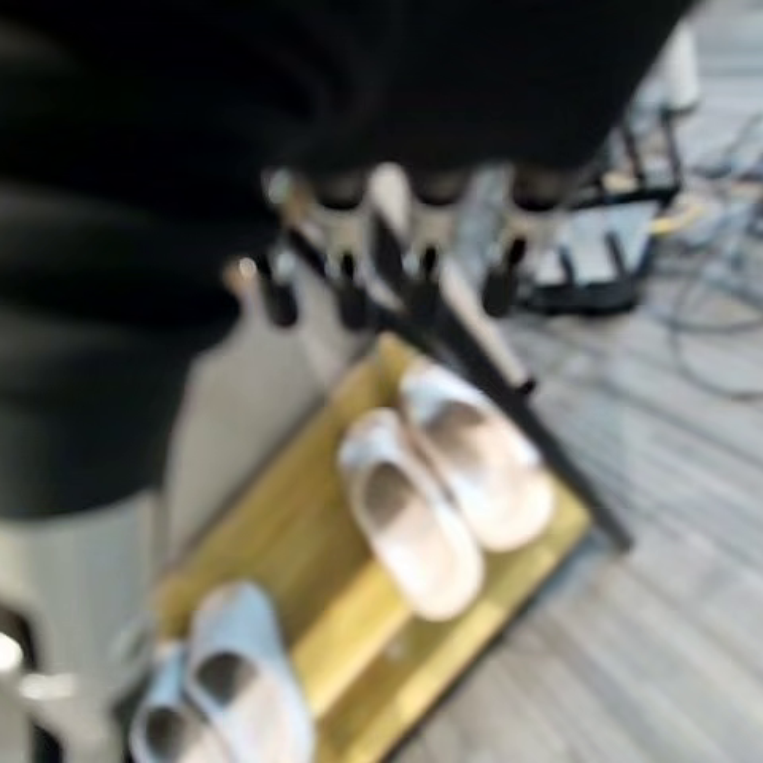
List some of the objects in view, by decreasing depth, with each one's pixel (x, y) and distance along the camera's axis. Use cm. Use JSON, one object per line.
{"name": "white slipper", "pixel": [240, 676], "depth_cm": 55.3}
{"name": "white slipper", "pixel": [401, 509], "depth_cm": 53.9}
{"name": "white slipper", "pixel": [499, 482], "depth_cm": 49.5}

